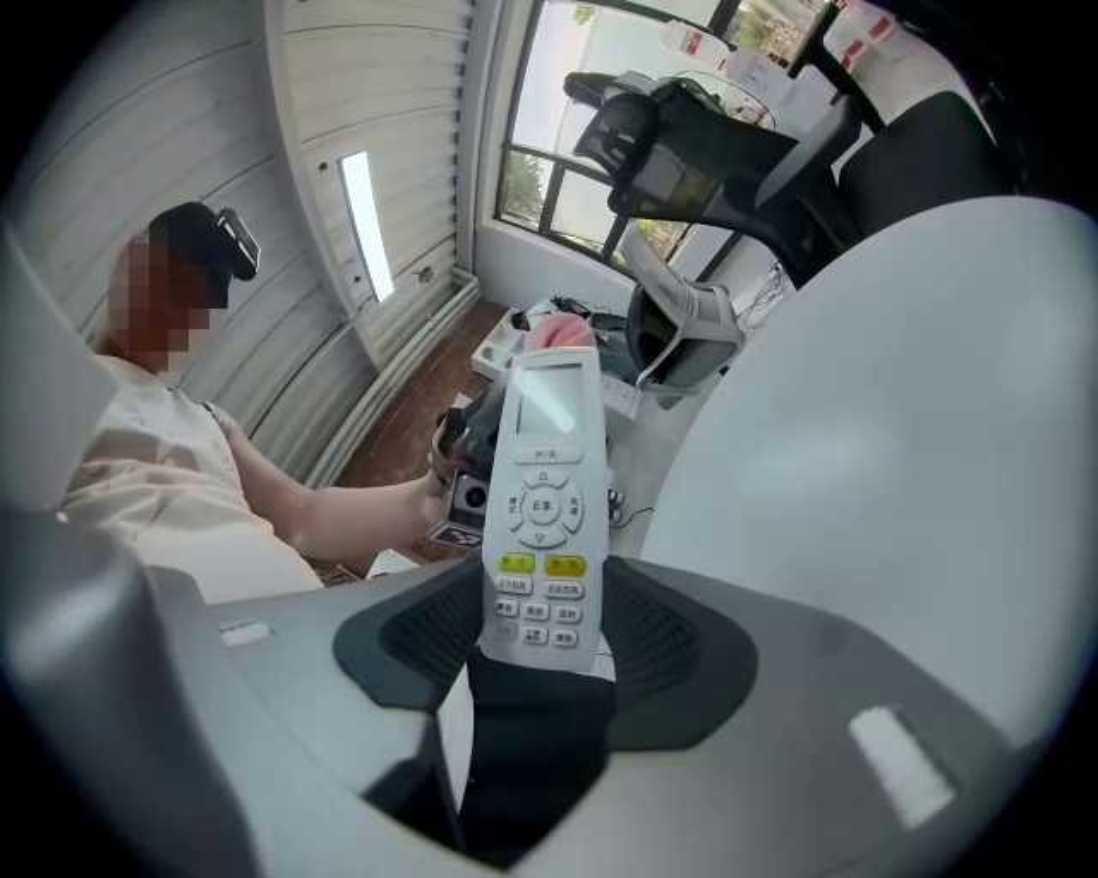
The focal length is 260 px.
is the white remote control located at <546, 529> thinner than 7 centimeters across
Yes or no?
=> yes
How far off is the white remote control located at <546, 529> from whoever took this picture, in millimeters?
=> Roughly 95 millimeters from the viewpoint.
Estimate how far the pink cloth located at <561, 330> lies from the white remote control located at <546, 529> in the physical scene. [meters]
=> Close to 0.129 meters.
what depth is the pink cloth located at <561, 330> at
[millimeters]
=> That's 167 millimeters.
